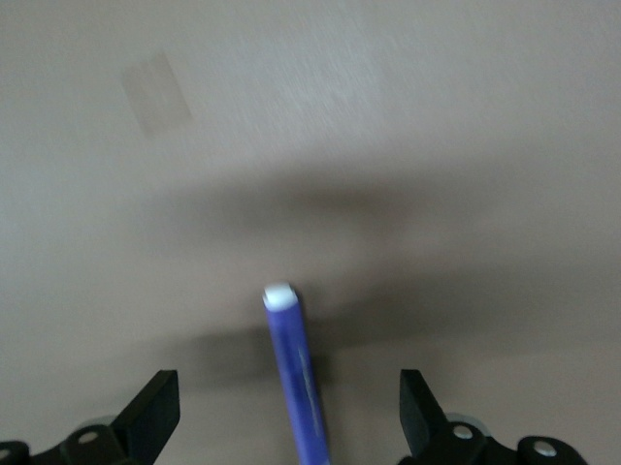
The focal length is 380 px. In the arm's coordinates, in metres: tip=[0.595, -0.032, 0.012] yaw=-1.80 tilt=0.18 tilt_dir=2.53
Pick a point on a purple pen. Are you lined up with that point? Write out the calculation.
Purple pen: pixel (296, 373)
Spot straight below the gripper: (293, 362)
Error right in the image ≈ 0.001 m
Error up in the image ≈ -0.006 m
Image right, in the arm's axes = (cos(yaw), sin(yaw)) = (cos(-1.80), sin(-1.80)) = (-0.227, -0.974)
Image up, in the arm's axes = (-sin(yaw), cos(yaw)) = (0.974, -0.227)
Move = error right * image right + error up * image up = 0.001 * (-0.227, -0.974) + (-0.006) * (0.974, -0.227) = (-0.006, 0.000) m
Goal = tip + move = (0.595, -0.032) + (-0.006, 0.000) = (0.589, -0.032) m
Distance to move = sqrt((-0.006)^2 + 0.000^2) = 0.006 m
Lined up (within 0.02 m)? 0.006 < 0.02, so yes
